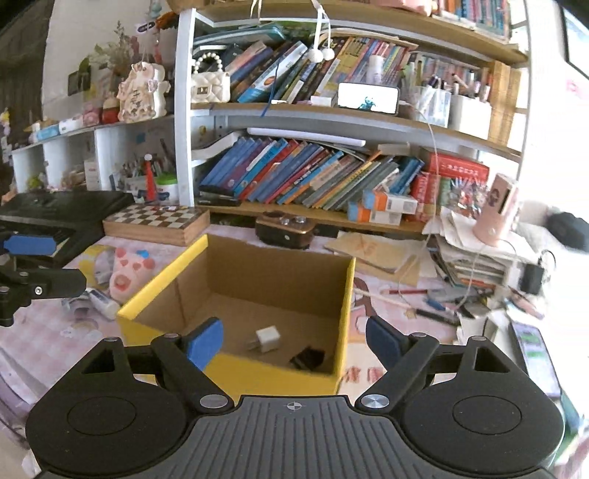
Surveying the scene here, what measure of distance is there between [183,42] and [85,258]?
574 millimetres

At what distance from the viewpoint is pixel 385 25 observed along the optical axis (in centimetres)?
51.5

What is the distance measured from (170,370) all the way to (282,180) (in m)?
0.733

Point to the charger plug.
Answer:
(267, 337)

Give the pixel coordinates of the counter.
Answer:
(387, 313)

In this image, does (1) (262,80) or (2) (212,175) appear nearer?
(1) (262,80)

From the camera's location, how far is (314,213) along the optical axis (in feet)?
2.480

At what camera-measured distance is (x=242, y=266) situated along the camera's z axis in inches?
17.10

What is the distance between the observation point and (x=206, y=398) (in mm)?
55

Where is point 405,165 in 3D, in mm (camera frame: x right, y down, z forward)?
(307, -251, 704)

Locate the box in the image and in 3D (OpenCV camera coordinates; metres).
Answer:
(348, 291), at (0.062, 0.044, 0.323)

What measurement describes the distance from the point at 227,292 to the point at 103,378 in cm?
42.3

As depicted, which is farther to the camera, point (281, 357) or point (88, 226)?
point (88, 226)

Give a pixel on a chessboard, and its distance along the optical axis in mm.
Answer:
(157,217), 649 mm

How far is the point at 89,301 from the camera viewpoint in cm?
39.0

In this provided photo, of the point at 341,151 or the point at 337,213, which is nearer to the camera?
the point at 341,151

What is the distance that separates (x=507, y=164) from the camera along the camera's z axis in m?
0.715

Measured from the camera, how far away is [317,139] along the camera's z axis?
67.9 cm

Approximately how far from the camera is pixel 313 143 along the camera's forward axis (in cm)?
70.1

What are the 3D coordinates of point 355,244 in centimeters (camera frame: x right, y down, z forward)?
(14.5, -2.5, 66.4)

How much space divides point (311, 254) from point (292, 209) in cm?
39.1
